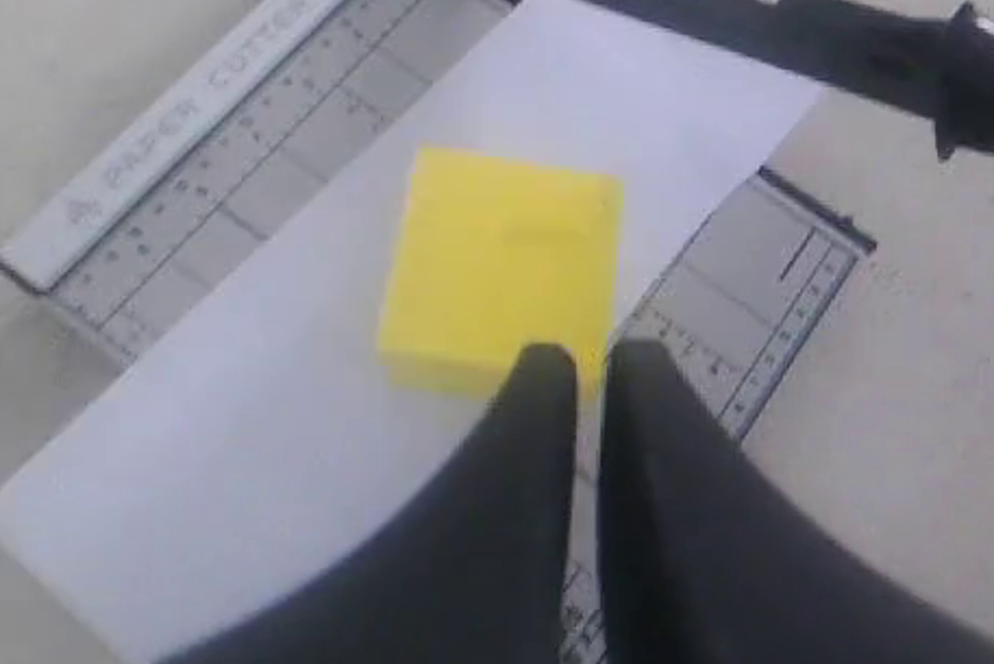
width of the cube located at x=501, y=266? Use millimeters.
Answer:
61 mm.
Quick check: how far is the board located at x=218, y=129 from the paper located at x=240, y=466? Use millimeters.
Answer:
108 mm.
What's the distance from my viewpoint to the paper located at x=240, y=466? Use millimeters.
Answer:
313 mm.
